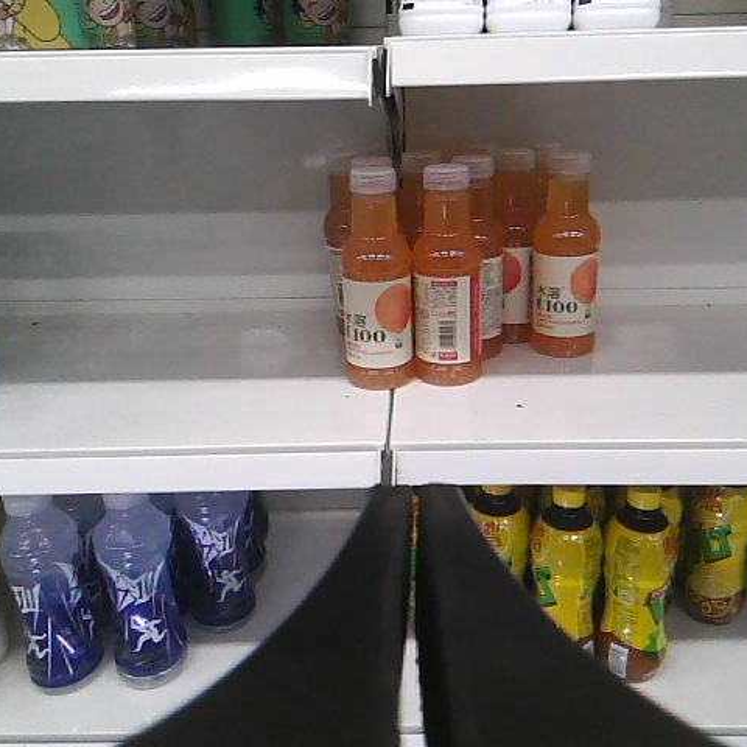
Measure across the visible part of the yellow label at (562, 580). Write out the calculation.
Physical size ≈ 6.0 cm
Edges: (533, 579), (597, 582)
Apparent size = √((597 − 533)² + (582 − 579)²) = 64 px
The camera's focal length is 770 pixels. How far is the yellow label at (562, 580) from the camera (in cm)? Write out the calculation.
Depth = focal length × physical size / apparent size = 770 × 6.0 / 64 = 72.2 cm
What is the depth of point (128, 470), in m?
0.610
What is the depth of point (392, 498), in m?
0.110
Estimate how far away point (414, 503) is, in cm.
11.0
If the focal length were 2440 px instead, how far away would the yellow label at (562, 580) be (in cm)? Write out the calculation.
Depth = focal length × physical size / apparent size = 2440 × 6.0 / 64 = 228.8 cm
